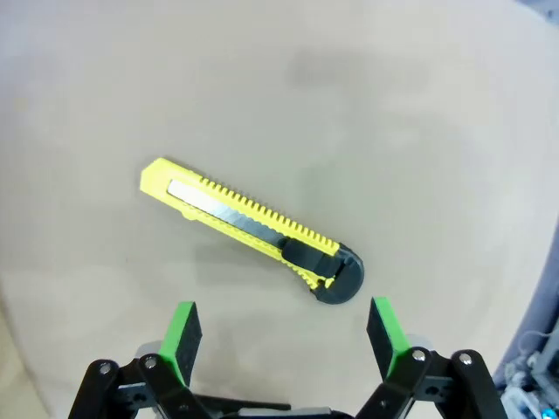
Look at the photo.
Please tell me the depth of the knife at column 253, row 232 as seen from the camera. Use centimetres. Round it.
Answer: The knife at column 253, row 232 sits about 18 cm away.
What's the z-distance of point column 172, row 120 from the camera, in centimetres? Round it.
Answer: The camera is 17 cm from point column 172, row 120.
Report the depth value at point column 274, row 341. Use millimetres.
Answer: Close to 211 mm.
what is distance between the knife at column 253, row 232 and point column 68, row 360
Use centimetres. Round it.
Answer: Somewhere around 22 cm.
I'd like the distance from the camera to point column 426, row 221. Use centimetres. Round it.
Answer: About 19 cm.
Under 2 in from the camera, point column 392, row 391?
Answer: Nope
